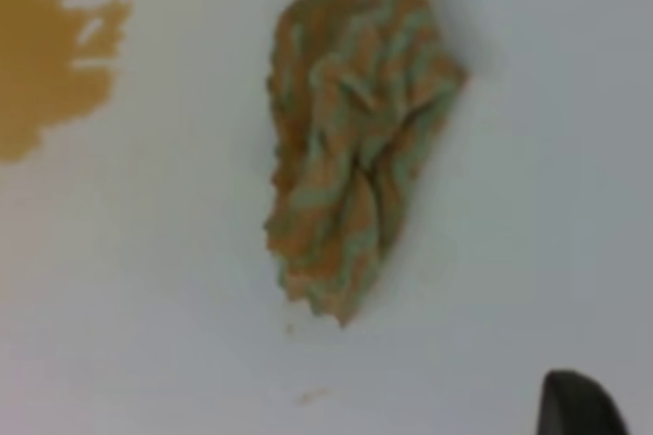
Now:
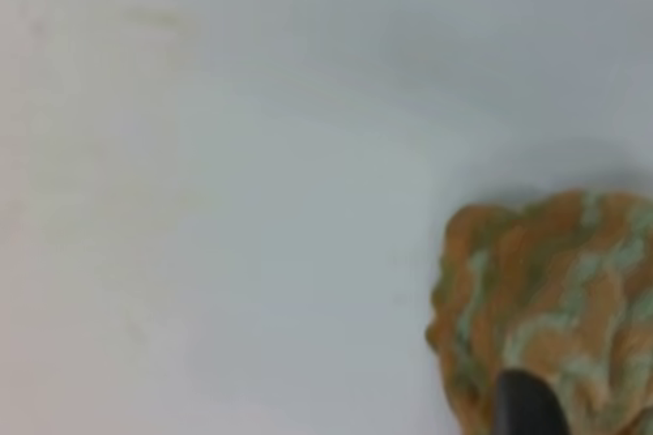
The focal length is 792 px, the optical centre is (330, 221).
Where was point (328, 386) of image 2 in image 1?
[244, 173]
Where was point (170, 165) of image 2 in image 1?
[143, 18]
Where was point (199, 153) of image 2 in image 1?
[162, 11]
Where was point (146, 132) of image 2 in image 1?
out of view
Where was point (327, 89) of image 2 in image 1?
out of view
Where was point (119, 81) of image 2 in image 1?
out of view
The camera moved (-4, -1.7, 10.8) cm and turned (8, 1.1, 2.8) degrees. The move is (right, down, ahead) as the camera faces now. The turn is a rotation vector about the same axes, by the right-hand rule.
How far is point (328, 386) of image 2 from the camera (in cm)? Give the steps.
Same point in image 1: (244, 173)
Lens distortion: small
Without the rotation = (244, 173) rotated by (-8, -1.1, -2.8) degrees = (229, 288)
Shift in x = 229 - 328 = -99 px
Pixels from centre = 229 - 330 = -101 px
Depth = (focal length * move right - pixels from centre * move ahead) / shift = (792 * (-4) - (-101) * 10.8) / (-99) = (-3168 - (-1090.8)) / (-99) = -2077.2 / (-99) = 21.0 cm
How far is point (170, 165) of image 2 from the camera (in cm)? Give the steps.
Same point in image 1: (143, 18)
Lens distortion: small
Without the rotation = (143, 18) rotated by (-8, -1.1, -2.8) degrees = (125, 141)
Shift in x = 125 - 170 = -45 px
Pixels from centre = 125 - 330 = -205 px
Depth = (focal length * move right - pixels from centre * move ahead) / shift = (792 * (-4) - (-205) * 10.8) / (-45) = (-3168 - (-2214)) / (-45) = -954 / (-45) = 21.2 cm
